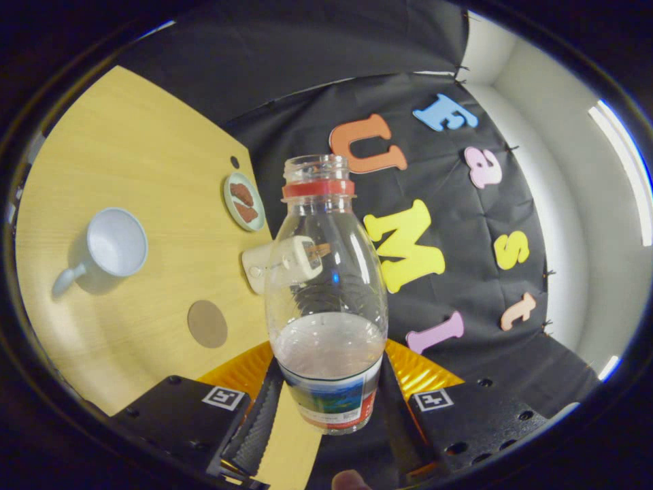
What's the camera depth reading for the round brown coaster at (x=207, y=324)?
Answer:
~340 millimetres
Given the small plate at (x=243, y=201) and point (x=400, y=380), return the one farther from the camera.
Answer:
The small plate at (x=243, y=201)
What depth would a depth sensor at the camera report for point (x=475, y=181)?
Answer:
~813 millimetres
